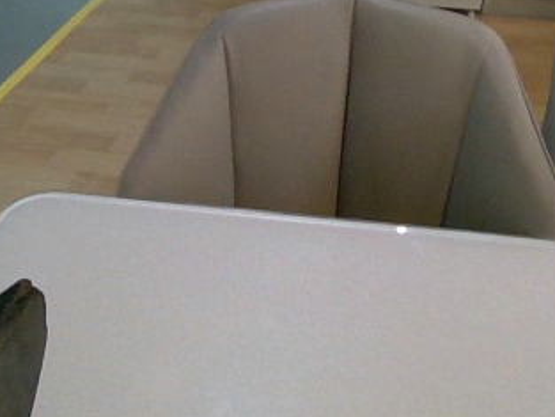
[request] Check which of point [171, 167] and point [254, 346] is farther from the camera.
[reply] point [171, 167]
[request] Distance of point [479, 114] from the lens in cm?
[reply] 74.5
[request] Estimate the camera's range to point [110, 286]. Report lengths in cm.
[reply] 63.4
[request] Tell me the distance between point [171, 167] and point [110, 286]. Report lengths in cm.
[reply] 18.6
